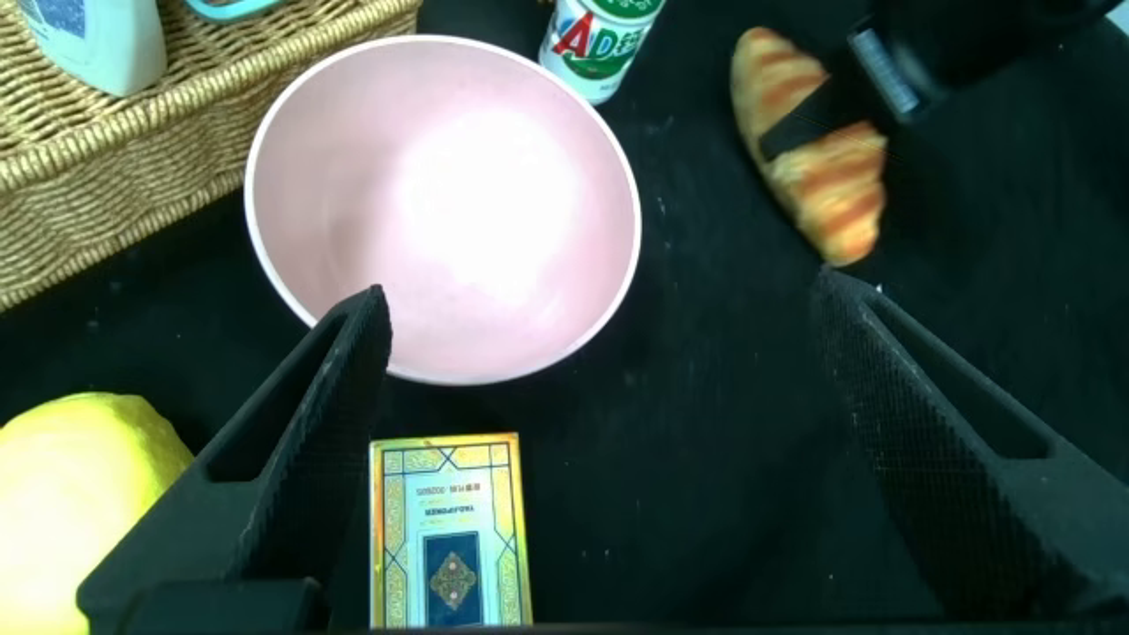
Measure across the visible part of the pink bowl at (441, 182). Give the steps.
Real size ≈ 14.7 cm
Opposite edges: (272, 105), (615, 308)
Size in the image = √((615 - 272)² + (308 - 105)²) = 399 px
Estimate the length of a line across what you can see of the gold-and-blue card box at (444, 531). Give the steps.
Real size ≈ 6.0 cm
Opposite edges: (370, 533), (524, 529)
Size in the image = √((524 - 370)² + (533 - 529)²) = 154 px
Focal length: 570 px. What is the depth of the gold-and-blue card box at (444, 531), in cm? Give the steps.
Depth = focal length × real size / size in the image = 570 × 6.0 / 154 = 22.2 cm
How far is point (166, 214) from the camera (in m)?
0.244
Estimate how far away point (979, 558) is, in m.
0.074
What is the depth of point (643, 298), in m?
0.303
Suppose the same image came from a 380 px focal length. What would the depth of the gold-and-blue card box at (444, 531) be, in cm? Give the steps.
Depth = focal length × real size / size in the image = 380 × 6.0 / 154 = 14.8 cm
